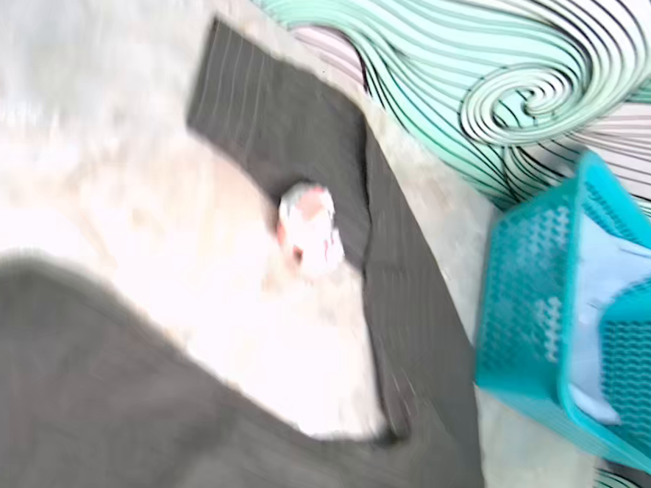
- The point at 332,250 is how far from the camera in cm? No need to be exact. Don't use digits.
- forty-five centimetres
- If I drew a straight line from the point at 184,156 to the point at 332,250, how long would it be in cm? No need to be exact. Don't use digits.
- fifteen centimetres
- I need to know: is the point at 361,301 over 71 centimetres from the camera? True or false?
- false
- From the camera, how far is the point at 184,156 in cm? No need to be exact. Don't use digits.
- thirty-seven centimetres
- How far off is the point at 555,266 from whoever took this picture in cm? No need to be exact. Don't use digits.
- fifty-seven centimetres
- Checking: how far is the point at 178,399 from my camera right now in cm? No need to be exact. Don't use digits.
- thirty-two centimetres
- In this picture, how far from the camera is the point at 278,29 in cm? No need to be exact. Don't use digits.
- forty-seven centimetres
